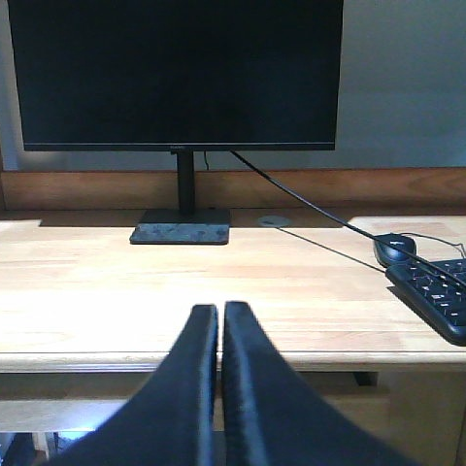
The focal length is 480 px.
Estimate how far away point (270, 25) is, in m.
0.809
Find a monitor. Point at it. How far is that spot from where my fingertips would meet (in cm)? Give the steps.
Where the fingertips would meet: at (220, 337), depth ≈ 12.0 cm
Monitor: at (176, 73), depth ≈ 82.8 cm
Forward = object depth − fingertip depth = 82.8 − 12.0 = 70.8 cm
Right of the fingertips ≈ -7.6 cm
Down from the fingertips ≈ -27.9 cm
Total distance = √(forward² + right² + down²) = √(70.8² + (-7.6)² + (-27.9)²) = 76.5 cm
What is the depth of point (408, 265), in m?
0.679
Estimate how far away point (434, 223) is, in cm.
94.2
